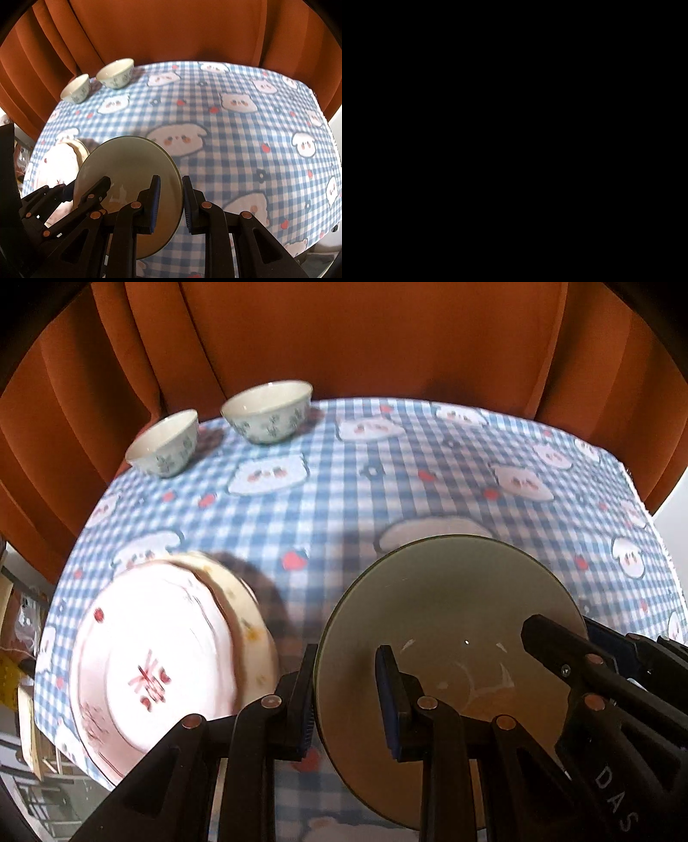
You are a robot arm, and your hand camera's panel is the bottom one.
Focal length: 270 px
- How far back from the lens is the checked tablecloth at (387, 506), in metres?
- 0.258 m or so.
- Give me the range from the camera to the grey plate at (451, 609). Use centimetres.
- It's roughly 11.9 cm from the lens.
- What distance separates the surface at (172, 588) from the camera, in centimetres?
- 16.5 cm from the camera.
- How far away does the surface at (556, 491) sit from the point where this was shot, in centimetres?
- Approximately 27.9 cm.
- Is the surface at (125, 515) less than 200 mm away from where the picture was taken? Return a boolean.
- False
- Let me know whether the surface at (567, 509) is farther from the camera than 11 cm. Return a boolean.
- True
